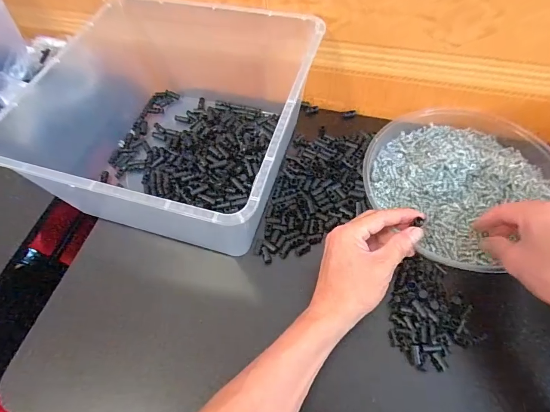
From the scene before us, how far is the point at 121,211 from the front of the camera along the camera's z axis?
39.3 cm

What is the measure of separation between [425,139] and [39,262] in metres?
0.649

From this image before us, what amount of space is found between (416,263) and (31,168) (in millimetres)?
411

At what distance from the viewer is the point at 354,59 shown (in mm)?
454

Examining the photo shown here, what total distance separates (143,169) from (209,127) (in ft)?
0.366

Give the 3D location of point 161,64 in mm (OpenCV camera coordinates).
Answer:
(-180, -222, 520)

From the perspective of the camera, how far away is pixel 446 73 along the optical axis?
430 mm

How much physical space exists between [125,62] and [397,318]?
515 millimetres

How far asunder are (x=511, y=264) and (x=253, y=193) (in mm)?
250

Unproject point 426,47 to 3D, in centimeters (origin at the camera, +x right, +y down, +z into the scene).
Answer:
(18.1, -19.0, 41.4)

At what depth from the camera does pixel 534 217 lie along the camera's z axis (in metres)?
0.312

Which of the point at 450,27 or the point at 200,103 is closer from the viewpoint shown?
the point at 450,27

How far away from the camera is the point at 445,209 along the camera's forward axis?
0.405 meters

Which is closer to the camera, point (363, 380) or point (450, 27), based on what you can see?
point (450, 27)

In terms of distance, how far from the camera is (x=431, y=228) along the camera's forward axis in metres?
0.401

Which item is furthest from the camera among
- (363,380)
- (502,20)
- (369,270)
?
(363,380)

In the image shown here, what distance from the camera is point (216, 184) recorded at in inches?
16.92

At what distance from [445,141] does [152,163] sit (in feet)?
1.334

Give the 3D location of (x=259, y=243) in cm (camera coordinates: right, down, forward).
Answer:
(-2.0, 4.7, 40.2)

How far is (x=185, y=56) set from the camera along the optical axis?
1.689 ft

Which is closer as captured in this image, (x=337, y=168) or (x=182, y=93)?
(x=337, y=168)

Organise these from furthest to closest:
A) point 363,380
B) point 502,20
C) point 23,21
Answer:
point 23,21
point 363,380
point 502,20

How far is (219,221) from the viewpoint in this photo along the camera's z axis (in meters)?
0.266
